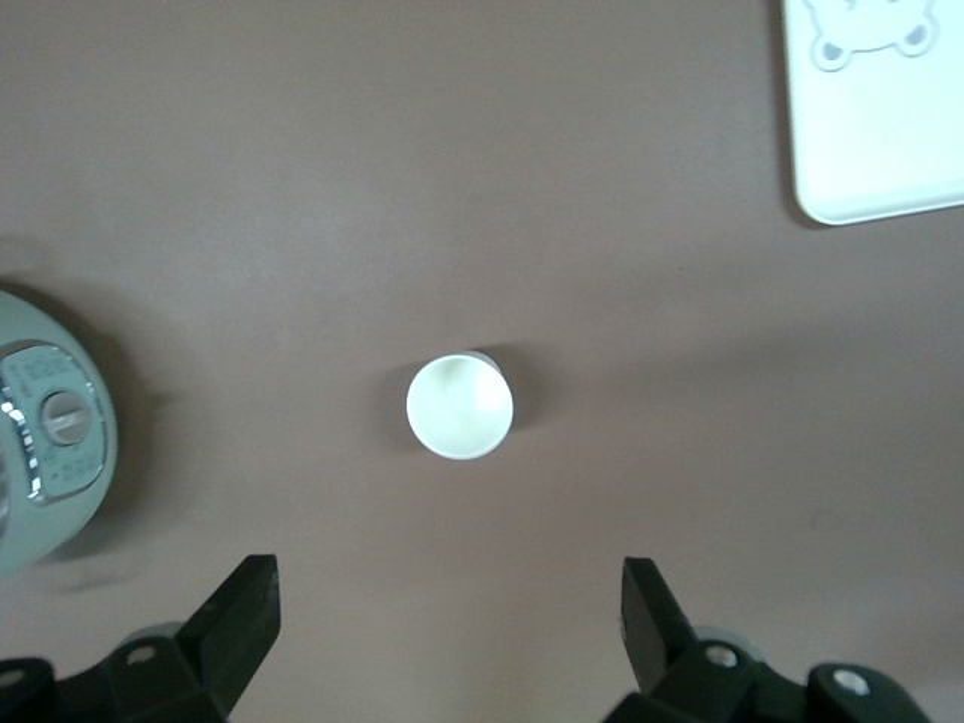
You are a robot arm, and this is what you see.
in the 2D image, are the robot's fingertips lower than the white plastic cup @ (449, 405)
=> yes
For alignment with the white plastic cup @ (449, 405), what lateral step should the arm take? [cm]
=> left by 1.9 cm
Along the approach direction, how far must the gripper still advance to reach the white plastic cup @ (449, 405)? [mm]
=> 295 mm
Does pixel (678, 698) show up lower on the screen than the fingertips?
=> yes
